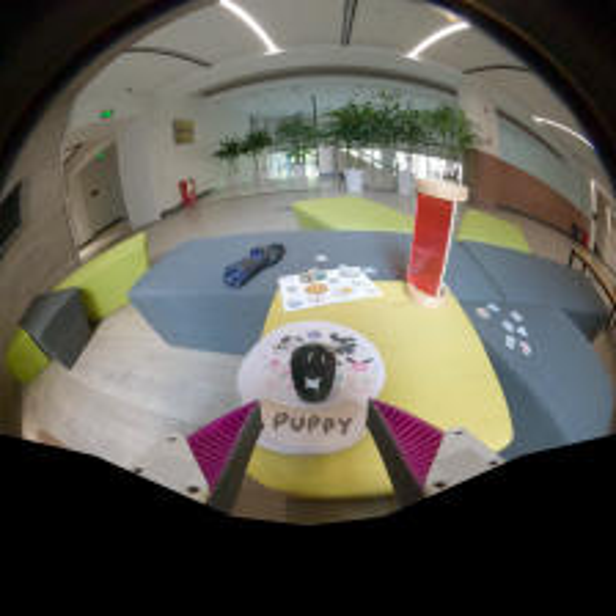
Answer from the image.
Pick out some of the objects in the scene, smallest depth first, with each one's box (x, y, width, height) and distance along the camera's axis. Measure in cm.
1. black computer mouse: [292, 344, 44, 58], 31.2 cm
2. green ottoman: [456, 209, 75, 44], 105.8 cm
3. green ottoman: [294, 195, 121, 39], 117.8 cm
4. green potted plant: [324, 102, 53, 90], 284.5 cm
5. red fire extinguisher box: [179, 179, 19, 27], 428.2 cm
6. green potted plant: [275, 113, 44, 63], 487.2 cm
7. green potted plant: [242, 129, 30, 53], 500.8 cm
8. green potted plant: [214, 135, 28, 49], 510.4 cm

